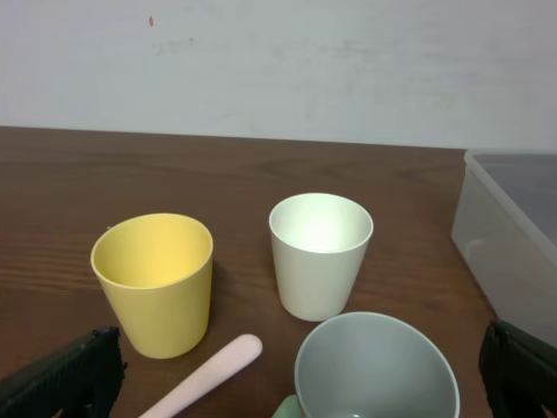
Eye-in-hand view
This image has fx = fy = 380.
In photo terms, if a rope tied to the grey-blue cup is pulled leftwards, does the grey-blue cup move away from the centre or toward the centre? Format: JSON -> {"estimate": "toward the centre"}
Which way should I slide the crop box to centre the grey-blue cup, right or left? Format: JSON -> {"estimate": "right"}
